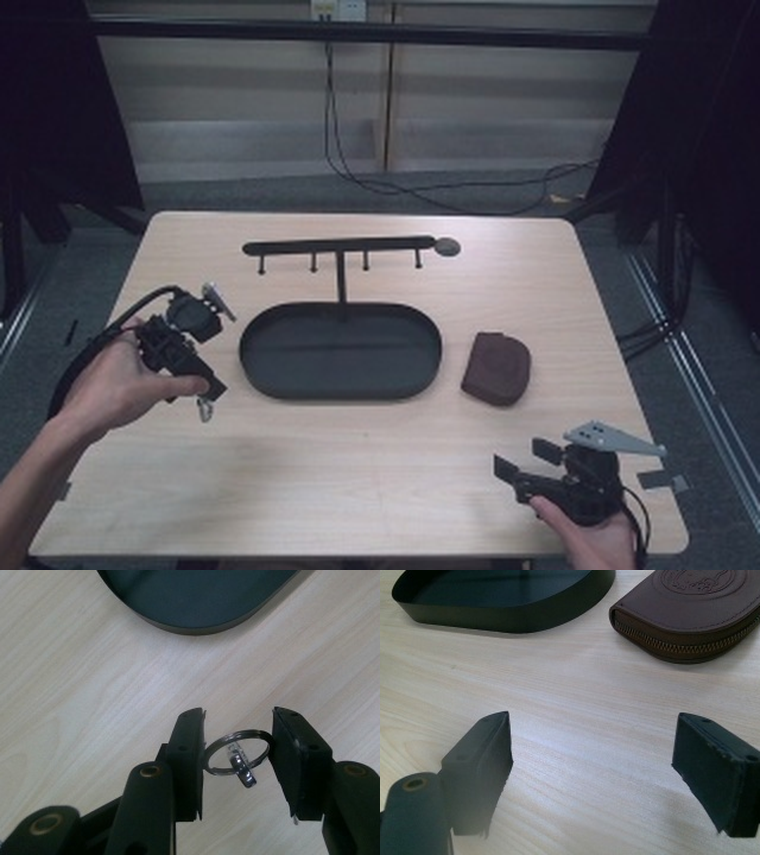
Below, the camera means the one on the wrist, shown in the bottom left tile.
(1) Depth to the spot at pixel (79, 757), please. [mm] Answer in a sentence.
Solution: In camera coordinates, the spot at pixel (79, 757) has a depth of 228 millimeters.
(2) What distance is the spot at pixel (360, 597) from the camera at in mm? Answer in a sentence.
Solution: The spot at pixel (360, 597) appears at a camera distance of 195 millimeters.
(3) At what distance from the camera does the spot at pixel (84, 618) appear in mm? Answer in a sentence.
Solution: The camera sees the spot at pixel (84, 618) at a depth of 216 millimeters.
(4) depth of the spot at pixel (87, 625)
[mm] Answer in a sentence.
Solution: The z-distance from the camera to the spot at pixel (87, 625) is 216 millimeters.
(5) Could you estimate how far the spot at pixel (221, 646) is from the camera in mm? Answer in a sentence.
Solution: The distance between the camera and the spot at pixel (221, 646) comes out to 209 millimeters.
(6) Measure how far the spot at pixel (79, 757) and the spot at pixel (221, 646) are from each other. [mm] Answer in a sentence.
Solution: The distance separating the spot at pixel (79, 757) and the spot at pixel (221, 646) is roughly 152 millimeters.
